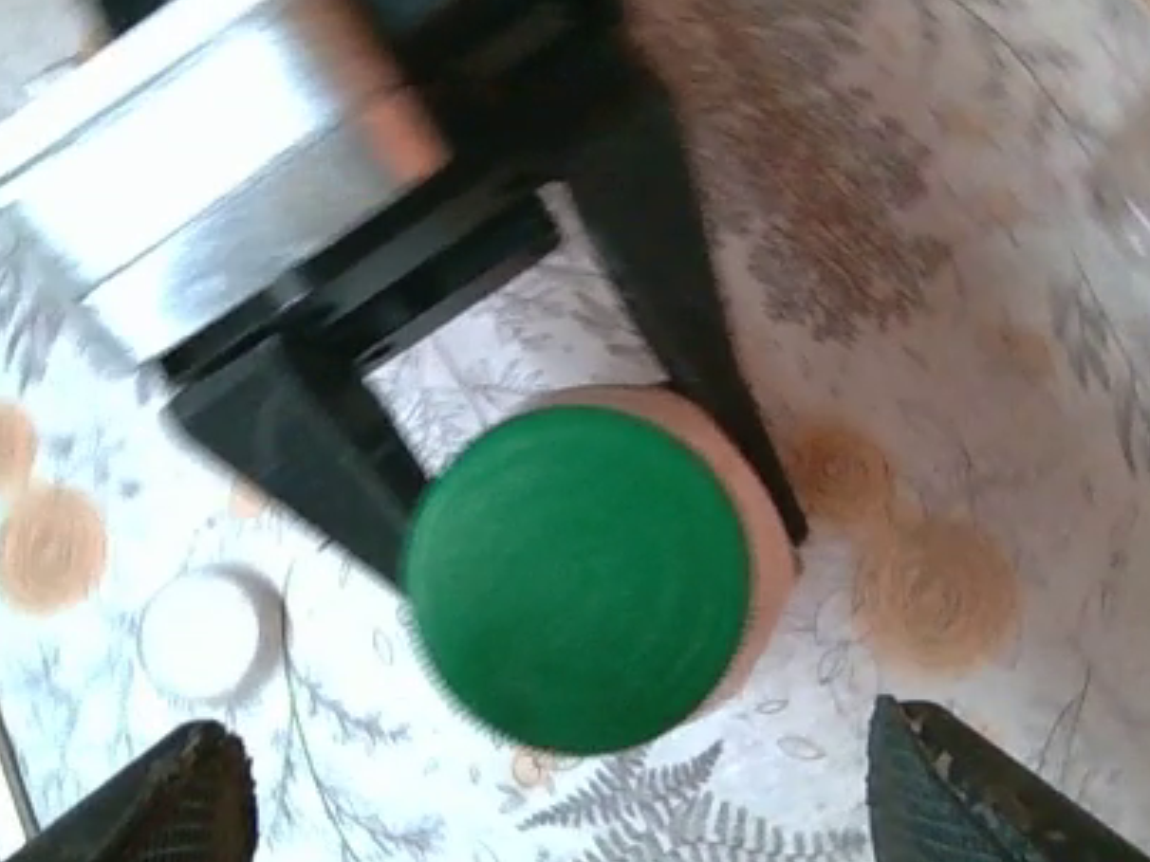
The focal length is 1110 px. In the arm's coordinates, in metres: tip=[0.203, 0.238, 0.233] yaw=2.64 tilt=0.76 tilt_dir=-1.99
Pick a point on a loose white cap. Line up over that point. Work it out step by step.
Loose white cap: at (212, 632)
Spot straight below the gripper: (577, 754)
Error right in the picture ≈ -0.119 m
Error up in the picture ≈ 0.030 m
Picture right, in the arm's axes = (cos(yaw), sin(yaw)) = (cos(2.64), sin(2.64)) = (-0.877, 0.481)
Picture up, in the arm's axes = (-sin(yaw), cos(yaw)) = (-0.481, -0.877)
Move = error right · picture right + error up · picture up = -0.119 · (-0.877, 0.481) + 0.030 · (-0.481, -0.877) = (0.090, -0.084) m
Target = tip + move = (0.203, 0.238) + (0.090, -0.084) = (0.293, 0.154) m
Distance to move = √(0.090² + (-0.084)²) = 0.123 m
Lined up before moving (within 0.02 m)? 0.123 ≥ 0.02, so no
